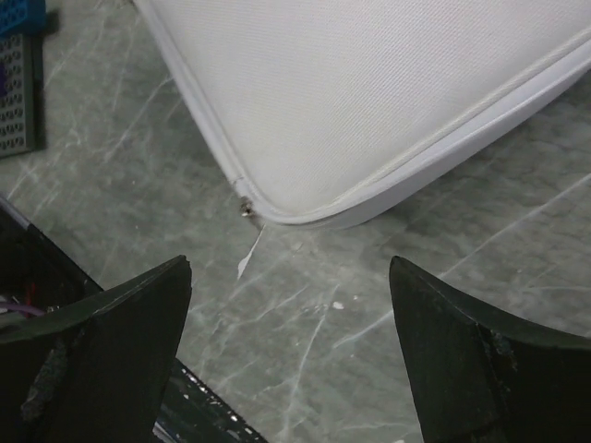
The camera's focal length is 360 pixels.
From where the picture was taken, the surface at (173, 70) is about 22.6 centimeters away.
The real-world distance between the surface at (137, 329) and the surface at (143, 305) is approximately 0.7 centimeters.
Straight-line distance, the surface at (60, 204) to the surface at (218, 145): 29.6 centimeters.
Between the surface at (137, 329) and the surface at (474, 42), the one that lies farther from the camera is the surface at (474, 42).
Of the surface at (118, 118) and the surface at (218, 145), the lower depth value goes to the surface at (218, 145).
